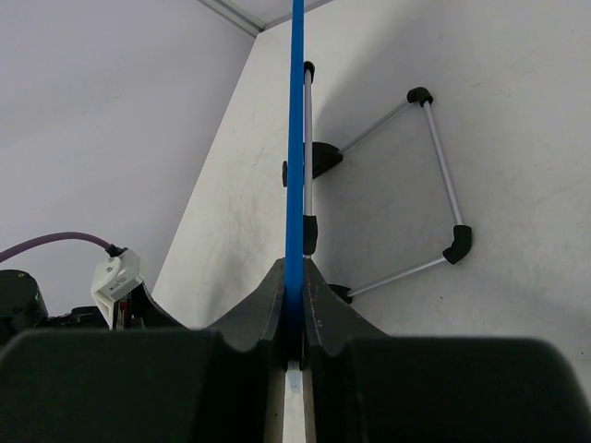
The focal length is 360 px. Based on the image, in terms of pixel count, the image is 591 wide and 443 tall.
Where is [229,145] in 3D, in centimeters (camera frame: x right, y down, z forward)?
(-12.6, -15.2, 67.6)

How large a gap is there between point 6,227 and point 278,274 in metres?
0.779

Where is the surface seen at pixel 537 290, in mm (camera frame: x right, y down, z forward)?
(127, 34, 188)

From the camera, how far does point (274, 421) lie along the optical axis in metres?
0.071

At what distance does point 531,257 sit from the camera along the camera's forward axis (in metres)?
0.196

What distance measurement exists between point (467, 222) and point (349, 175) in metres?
0.139

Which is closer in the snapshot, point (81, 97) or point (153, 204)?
point (81, 97)

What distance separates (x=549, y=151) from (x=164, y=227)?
761 mm

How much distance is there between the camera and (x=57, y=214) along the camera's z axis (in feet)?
2.335

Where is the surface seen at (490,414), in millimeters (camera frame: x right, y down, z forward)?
(15, 15, 28)

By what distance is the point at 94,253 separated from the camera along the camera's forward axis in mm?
766

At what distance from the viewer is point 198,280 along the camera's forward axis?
0.599m

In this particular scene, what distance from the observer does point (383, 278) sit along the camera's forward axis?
0.274 metres

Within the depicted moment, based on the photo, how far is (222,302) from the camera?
498 mm

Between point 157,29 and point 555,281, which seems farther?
point 157,29

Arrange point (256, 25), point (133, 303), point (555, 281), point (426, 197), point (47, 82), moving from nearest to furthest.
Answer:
point (555, 281) < point (426, 197) < point (133, 303) < point (47, 82) < point (256, 25)

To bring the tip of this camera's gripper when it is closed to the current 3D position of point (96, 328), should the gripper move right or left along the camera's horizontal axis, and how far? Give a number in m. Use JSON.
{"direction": "left", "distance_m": 0.217}

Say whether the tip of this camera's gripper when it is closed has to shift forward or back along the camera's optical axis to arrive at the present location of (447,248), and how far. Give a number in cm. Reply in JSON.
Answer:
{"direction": "forward", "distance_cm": 8.2}

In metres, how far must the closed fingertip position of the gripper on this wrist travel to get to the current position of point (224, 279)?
0.383

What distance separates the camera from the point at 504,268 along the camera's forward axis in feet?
0.673

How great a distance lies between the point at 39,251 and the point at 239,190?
0.464 m

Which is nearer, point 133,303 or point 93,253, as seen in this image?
point 133,303

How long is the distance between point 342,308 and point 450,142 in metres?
0.215

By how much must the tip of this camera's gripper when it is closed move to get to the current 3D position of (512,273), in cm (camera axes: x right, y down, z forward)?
(12.3, 0.9, 5.2)

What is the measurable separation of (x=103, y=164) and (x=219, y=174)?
25.3 centimetres

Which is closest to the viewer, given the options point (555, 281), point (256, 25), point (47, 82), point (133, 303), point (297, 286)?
point (297, 286)

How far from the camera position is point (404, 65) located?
13.12 inches
